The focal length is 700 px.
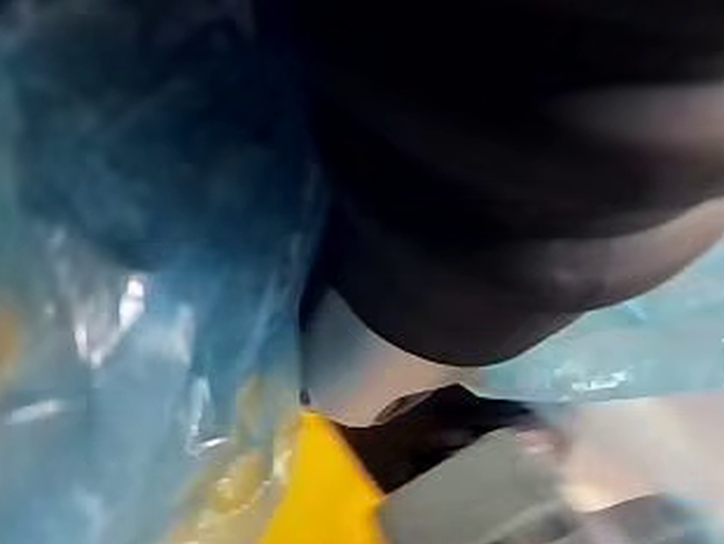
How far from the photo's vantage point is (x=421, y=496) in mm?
194

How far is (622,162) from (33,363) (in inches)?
3.54

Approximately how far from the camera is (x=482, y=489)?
0.19m

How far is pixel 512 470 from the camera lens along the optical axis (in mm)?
195

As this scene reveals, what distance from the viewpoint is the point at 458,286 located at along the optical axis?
90 mm

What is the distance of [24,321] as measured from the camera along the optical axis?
108mm

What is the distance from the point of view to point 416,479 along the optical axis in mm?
201

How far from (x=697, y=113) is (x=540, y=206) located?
0.02 metres

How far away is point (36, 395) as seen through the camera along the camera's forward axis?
109 mm

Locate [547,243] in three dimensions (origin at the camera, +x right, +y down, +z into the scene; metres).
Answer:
(0.021, -0.003, 0.084)

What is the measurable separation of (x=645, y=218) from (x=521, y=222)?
0.01m

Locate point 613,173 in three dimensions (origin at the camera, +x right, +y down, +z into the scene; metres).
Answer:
(0.022, -0.009, 0.069)

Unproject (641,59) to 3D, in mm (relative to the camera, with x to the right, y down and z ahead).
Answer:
(21, -17, 60)

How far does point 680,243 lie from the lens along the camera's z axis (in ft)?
0.31

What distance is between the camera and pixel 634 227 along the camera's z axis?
0.08 m
